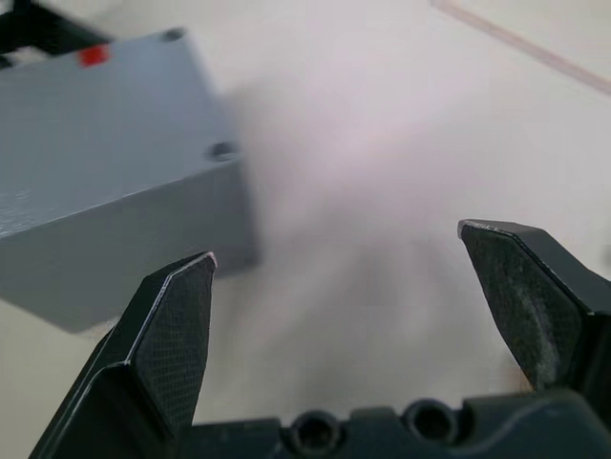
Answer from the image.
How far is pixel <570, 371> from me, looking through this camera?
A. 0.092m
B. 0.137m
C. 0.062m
C
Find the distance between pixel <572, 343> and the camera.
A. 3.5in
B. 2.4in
B
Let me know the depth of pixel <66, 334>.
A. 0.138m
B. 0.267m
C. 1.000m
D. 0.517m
A
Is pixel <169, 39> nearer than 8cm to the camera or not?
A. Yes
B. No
B
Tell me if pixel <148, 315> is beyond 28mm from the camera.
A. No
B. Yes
B
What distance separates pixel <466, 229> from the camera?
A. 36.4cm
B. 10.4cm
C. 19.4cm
B
